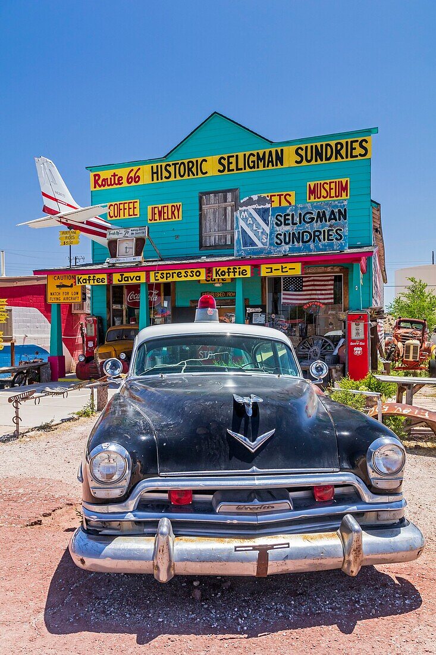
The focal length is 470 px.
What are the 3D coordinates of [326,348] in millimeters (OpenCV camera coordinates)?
(3052, 595, 13336)

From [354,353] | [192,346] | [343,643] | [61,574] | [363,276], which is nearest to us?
[343,643]

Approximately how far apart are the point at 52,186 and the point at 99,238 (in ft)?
8.97

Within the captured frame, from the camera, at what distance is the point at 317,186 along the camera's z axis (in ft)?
45.4

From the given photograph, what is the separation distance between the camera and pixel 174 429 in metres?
2.94

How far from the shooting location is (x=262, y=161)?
14391 mm

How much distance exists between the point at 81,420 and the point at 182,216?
875 cm

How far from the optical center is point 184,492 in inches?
107

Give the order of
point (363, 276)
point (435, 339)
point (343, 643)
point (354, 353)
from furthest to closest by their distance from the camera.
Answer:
point (435, 339) > point (363, 276) > point (354, 353) > point (343, 643)

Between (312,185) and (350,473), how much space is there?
1233 centimetres

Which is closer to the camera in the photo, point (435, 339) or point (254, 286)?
point (254, 286)

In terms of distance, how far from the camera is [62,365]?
47.4 feet

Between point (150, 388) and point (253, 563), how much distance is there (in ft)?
5.41

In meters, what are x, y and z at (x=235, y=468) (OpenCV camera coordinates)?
(0.10, 0.81, 2.73)

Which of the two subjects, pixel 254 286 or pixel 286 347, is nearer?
pixel 286 347

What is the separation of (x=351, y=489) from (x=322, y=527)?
0.32 metres

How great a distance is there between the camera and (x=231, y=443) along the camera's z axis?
282 centimetres

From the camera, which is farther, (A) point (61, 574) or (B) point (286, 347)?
(B) point (286, 347)

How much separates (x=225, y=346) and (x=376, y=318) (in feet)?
37.5

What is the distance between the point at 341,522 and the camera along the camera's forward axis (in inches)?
105

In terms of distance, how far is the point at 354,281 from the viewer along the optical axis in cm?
1207

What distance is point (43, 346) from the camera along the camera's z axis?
18.4 metres

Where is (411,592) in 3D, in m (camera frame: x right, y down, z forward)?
(1.19, 1.63, 2.92)
